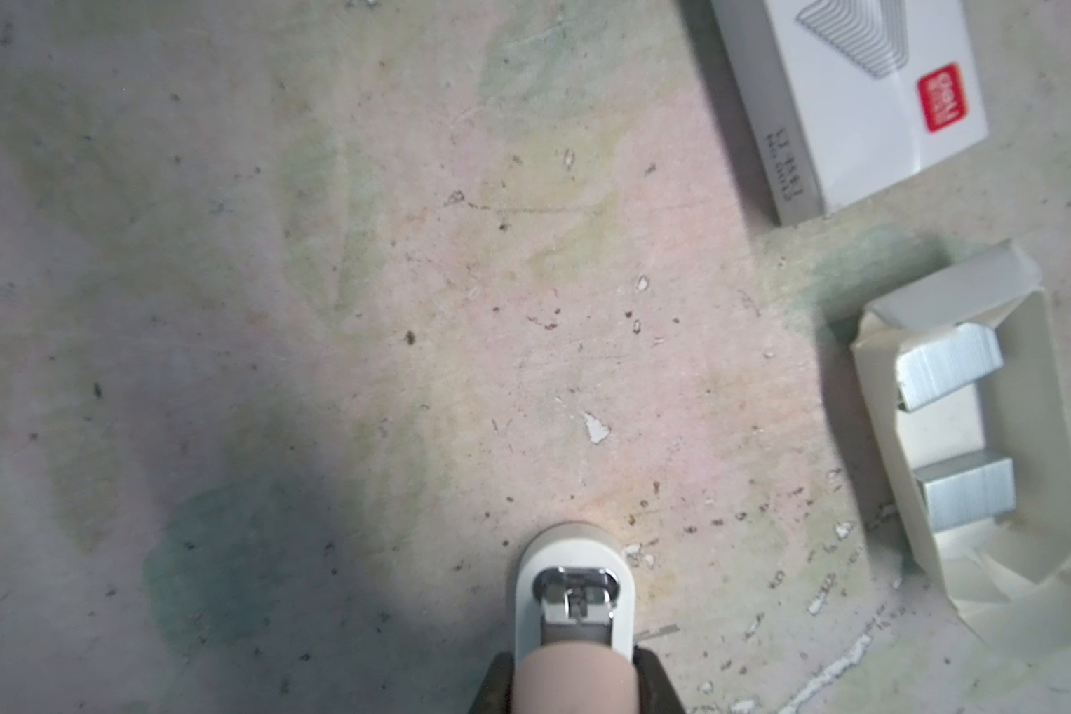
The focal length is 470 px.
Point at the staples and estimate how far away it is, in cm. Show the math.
Location: (951, 373)
Edges: (897, 386), (997, 338)
Size in the image = sqrt((997 - 897)^2 + (386 - 338)^2) = 111 px
Physical size ≈ 2.3 cm
Distance = focal length * physical size / size in the image = 470 * 2.3 / 111 = 9.7 cm
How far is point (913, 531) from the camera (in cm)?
11.0
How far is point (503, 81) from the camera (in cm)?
9.2
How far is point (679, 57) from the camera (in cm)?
9.2
